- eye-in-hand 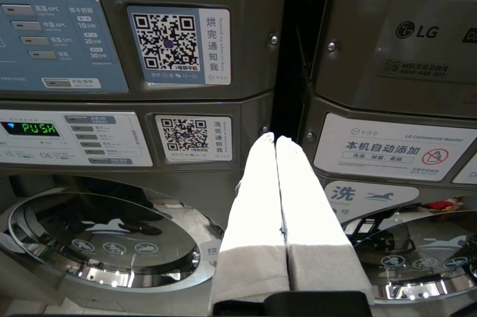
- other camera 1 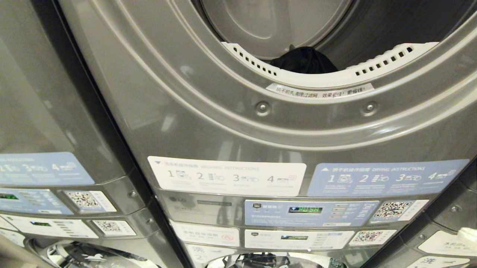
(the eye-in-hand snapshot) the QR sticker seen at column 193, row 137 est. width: 3.9 inches
